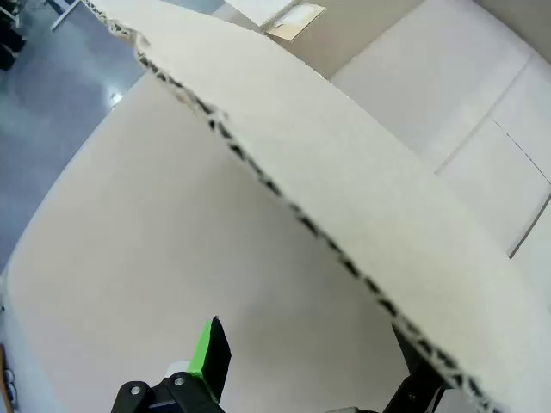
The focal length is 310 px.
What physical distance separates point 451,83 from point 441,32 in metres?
0.06

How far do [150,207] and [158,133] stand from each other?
76mm

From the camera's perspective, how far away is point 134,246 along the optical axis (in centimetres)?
28.8

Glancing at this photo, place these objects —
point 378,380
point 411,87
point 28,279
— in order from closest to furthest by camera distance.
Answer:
point 378,380, point 411,87, point 28,279

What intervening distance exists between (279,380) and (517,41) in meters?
0.41

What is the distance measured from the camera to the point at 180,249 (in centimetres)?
27.5

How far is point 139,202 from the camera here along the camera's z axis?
292 millimetres

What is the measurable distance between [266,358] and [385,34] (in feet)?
1.04

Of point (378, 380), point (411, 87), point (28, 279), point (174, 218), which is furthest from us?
point (28, 279)

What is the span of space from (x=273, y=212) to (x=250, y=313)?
8.8 centimetres

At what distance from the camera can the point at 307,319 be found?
240 millimetres

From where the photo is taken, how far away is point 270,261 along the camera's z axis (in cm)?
25.3

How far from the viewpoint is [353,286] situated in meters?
0.24

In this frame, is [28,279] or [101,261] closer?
[101,261]

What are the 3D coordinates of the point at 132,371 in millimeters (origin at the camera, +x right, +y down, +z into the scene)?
(-147, 168, 271)

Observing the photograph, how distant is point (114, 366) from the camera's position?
277 mm

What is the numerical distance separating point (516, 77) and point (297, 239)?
27.1cm

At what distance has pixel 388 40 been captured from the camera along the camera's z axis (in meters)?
0.25

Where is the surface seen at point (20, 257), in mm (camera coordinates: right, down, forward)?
(-364, 69, 340)

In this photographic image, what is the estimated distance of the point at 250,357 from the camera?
0.25 meters

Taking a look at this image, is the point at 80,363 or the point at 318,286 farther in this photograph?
the point at 80,363

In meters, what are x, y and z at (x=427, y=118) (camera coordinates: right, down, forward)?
(0.132, -0.078, 0.237)

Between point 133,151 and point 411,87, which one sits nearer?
point 411,87
